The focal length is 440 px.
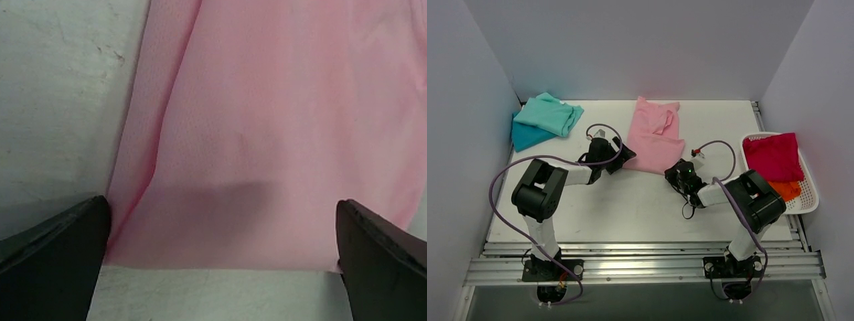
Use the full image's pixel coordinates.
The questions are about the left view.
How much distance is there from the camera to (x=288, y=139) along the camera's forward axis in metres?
0.187

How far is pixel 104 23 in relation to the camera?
142 mm

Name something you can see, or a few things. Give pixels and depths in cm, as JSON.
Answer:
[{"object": "light pink t-shirt", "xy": [294, 85], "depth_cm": 18.5}]

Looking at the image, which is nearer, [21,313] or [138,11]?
[21,313]

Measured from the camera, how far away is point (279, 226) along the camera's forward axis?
19.3 centimetres

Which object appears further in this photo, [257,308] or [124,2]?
[257,308]

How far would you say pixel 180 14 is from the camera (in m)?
0.157

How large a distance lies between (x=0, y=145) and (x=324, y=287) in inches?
8.79

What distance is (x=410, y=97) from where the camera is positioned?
0.923 ft

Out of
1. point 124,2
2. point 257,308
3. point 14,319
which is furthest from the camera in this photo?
point 257,308

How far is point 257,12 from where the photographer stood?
166mm

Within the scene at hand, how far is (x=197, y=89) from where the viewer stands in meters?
0.156

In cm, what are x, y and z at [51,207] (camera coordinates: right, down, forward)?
(-5.2, 1.5, 14.1)

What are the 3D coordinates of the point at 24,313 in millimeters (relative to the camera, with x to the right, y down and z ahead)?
(-40, 33, 94)

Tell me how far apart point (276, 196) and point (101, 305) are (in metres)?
0.082

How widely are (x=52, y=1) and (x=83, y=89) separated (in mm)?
28

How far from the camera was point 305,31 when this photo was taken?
18.9 cm

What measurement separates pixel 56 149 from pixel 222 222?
6.9 centimetres
